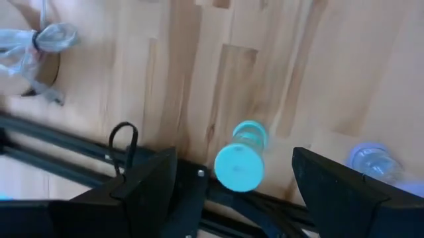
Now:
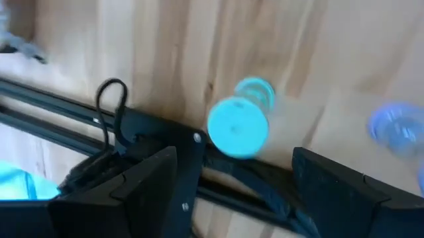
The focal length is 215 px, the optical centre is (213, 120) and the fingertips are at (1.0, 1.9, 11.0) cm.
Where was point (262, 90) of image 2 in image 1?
[256, 132]
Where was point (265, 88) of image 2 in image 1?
[260, 129]
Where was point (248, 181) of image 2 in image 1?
[247, 212]
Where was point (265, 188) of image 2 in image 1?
[263, 217]
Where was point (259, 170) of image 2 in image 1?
[256, 202]
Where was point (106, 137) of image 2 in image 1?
[117, 173]
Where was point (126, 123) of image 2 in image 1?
[136, 159]
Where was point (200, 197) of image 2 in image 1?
[202, 229]
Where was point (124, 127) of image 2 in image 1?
[134, 163]
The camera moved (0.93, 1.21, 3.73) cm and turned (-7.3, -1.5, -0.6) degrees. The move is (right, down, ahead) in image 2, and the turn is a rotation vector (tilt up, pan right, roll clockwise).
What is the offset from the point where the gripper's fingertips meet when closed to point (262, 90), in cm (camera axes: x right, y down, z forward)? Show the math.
Same point in image 1: (256, 132)
Lens distortion: small
Corrected for the turn = (256, 132) rotated by (7.3, 1.5, 0.6) degrees = (262, 105)
Disparity in y = 105 - 90 = 15 px
Pixels from centre = 105 - 120 = -15 px
Depth = (focal length · move down - pixels from centre · move ahead) / disparity = (215 · 1.21 - (-15) · 3.73) / 15 = (260.15 - (-55.95)) / 15 = 316.1 / 15 = 21.1 cm
Right of the camera = (x - centre x) · depth / focal length = (262 - 213) · 21.1 / 215 = 4.8 cm
Down from the camera = (y - centre y) · depth / focal length = (90 - 120) · 21.1 / 215 = -2.9 cm
Offset = (right, down, depth) - fingertips = (4.8, -2.9, 21.1) - (1.0, 1.9, 11.0) = (3.8, -4.8, 10.1) cm
Between the fingers? no
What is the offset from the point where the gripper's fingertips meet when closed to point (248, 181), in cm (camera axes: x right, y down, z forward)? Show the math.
Same point in image 1: (247, 212)
Lens distortion: small
Corrected for the turn = (247, 212) rotated by (7.3, 1.5, 0.6) degrees = (250, 182)
Disparity in x = 250 - 248 = 2 px, too small to triangulate
Depth ≈ 23.2 cm
Right of the camera = (x - centre x) · depth / focal length = (248 - 213) · 23.2 / 215 = 3.8 cm
Down from the camera = (y - centre y) · depth / focal length = (181 - 120) · 23.2 / 215 = 6.6 cm
Offset = (right, down, depth) - fingertips = (3.8, 6.6, 23.2) - (1.0, 1.9, 11.0) = (2.8, 4.7, 12.2) cm
Between the fingers? no
